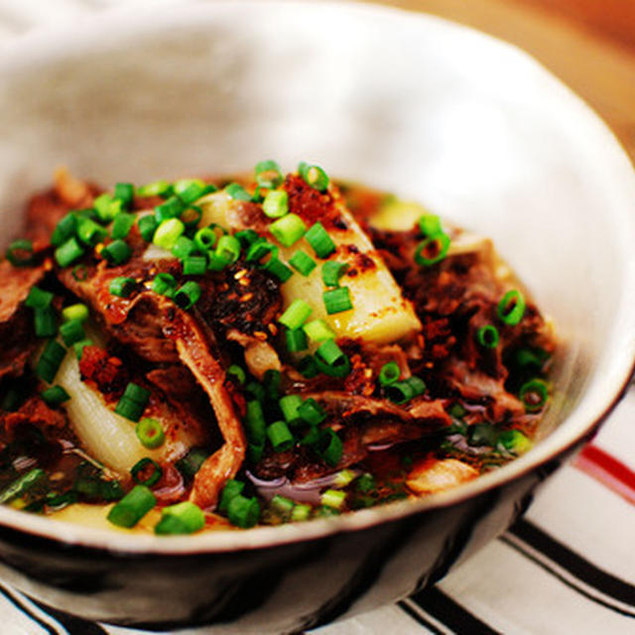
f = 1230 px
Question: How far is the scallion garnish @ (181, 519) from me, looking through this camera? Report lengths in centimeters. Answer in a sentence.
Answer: The camera sees the scallion garnish @ (181, 519) at a depth of 23.8 centimeters.

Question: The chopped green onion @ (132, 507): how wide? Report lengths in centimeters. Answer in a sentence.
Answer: Side to side, the width of the chopped green onion @ (132, 507) is about 0.6 centimeters.

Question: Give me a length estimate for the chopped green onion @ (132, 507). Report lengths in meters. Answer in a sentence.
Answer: The length of the chopped green onion @ (132, 507) is about 0.010 meters.

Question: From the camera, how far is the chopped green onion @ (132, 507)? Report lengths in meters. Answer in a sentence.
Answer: The camera sees the chopped green onion @ (132, 507) at a depth of 0.256 meters.

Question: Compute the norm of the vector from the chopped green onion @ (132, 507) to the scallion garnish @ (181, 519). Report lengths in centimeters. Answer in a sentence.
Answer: As the crow flies, the chopped green onion @ (132, 507) to the scallion garnish @ (181, 519) is 2.2 centimeters.

